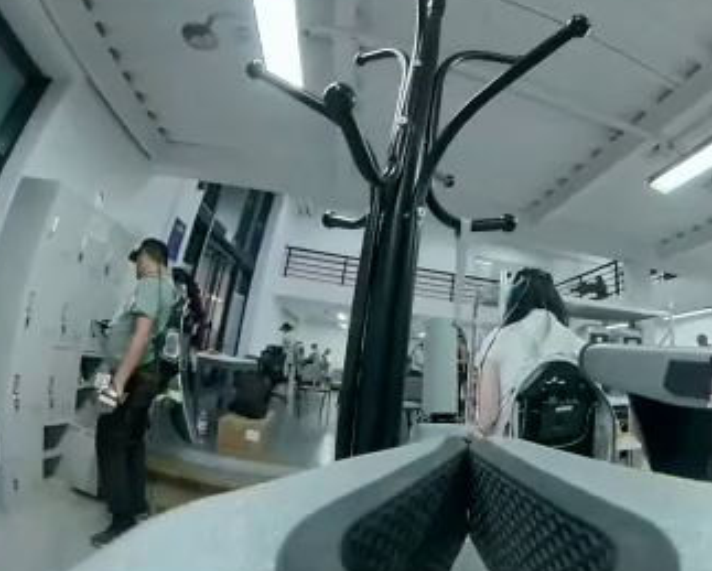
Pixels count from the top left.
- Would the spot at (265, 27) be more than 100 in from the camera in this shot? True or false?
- False.
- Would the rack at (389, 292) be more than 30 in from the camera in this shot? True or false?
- False.
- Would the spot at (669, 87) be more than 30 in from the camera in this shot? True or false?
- True.
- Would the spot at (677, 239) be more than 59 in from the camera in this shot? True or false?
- True.
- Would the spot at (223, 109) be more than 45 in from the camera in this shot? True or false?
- True.
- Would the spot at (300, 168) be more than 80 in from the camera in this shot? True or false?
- True.
